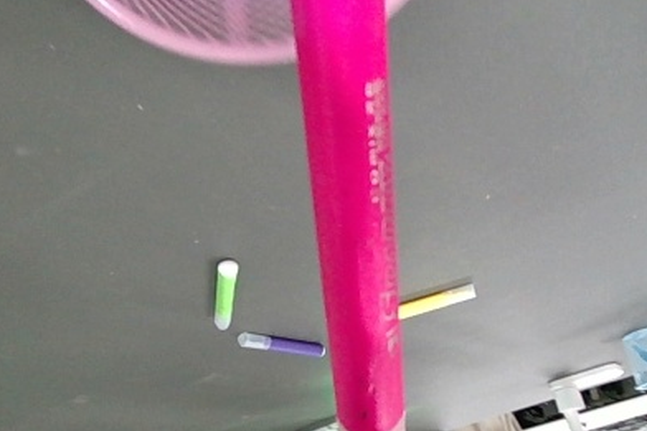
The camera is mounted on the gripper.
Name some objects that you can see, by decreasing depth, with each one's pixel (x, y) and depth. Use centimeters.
- yellow marker: [462, 293], 69.4 cm
- purple marker: [248, 341], 67.5 cm
- green marker: [228, 269], 50.2 cm

